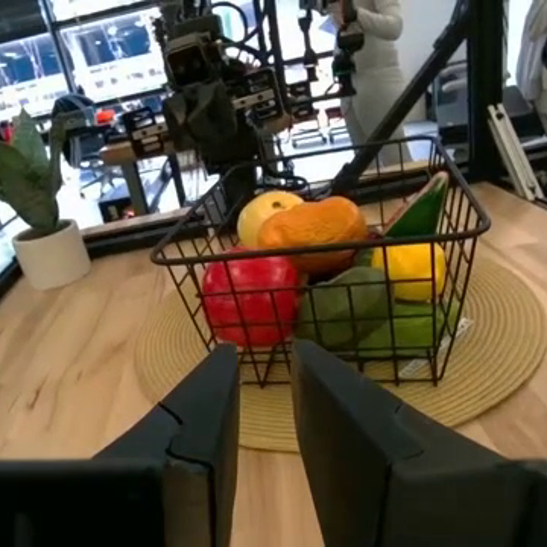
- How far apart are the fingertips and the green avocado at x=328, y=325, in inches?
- 10.0in
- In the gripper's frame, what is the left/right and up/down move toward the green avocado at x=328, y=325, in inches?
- right by 2.7in, down by 3.8in
